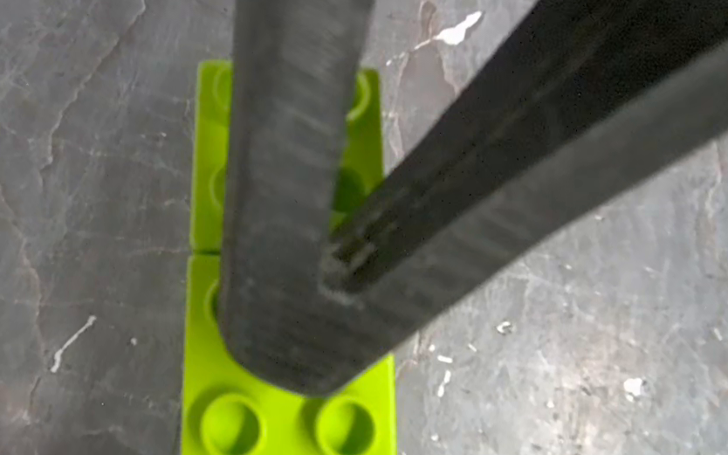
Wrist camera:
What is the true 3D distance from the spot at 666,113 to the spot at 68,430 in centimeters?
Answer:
approximately 13.2 cm
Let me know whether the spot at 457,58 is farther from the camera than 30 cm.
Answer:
no
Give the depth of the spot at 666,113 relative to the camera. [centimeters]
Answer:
approximately 6.0 cm
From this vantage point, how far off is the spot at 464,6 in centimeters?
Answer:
approximately 18.4 cm
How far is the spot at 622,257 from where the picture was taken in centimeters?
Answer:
approximately 16.9 cm
